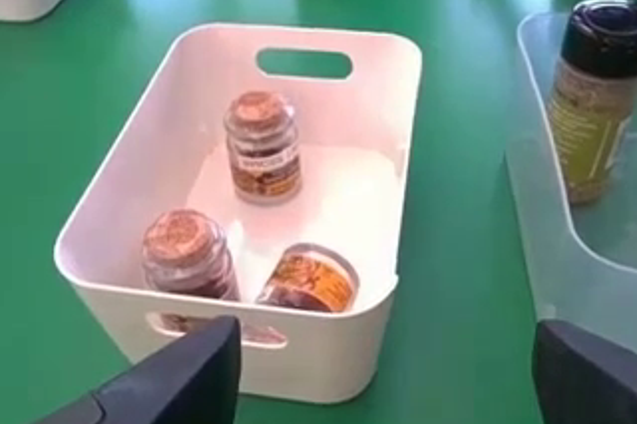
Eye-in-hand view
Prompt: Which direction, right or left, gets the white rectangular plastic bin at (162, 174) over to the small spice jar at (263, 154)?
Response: Right

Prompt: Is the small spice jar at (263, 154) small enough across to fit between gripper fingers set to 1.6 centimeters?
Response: No

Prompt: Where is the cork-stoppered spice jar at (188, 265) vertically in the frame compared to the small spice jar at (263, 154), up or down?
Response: Down

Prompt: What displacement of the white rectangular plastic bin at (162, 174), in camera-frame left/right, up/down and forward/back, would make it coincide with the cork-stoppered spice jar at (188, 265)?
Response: Right by 2.7 centimeters, down by 4.7 centimeters and back by 6.6 centimeters

